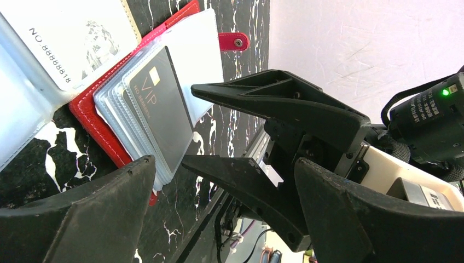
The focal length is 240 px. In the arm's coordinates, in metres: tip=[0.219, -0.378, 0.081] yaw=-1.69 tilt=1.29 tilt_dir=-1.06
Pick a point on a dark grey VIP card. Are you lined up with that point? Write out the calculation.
Dark grey VIP card: pixel (154, 82)
Going straight down, the gripper lands at: (152, 151)
Offset right in the image: about 0.006 m
Offset up in the image: about 0.048 m
Image right, in the arm's axes = (cos(yaw), sin(yaw)) = (cos(-1.69), sin(-1.69)) = (-0.119, -0.993)
Image up, in the arm's axes = (-sin(yaw), cos(yaw)) = (0.993, -0.119)
Move = offset right * image right + offset up * image up = 0.006 * (-0.119, -0.993) + 0.048 * (0.993, -0.119) = (0.047, -0.012) m
Goal = tip + move = (0.219, -0.378) + (0.047, -0.012) = (0.266, -0.390) m
Length of the move = sqrt(0.047^2 + (-0.012)^2) = 0.049 m
Lined up (within 0.02 m)? 0.049 >= 0.02, so no
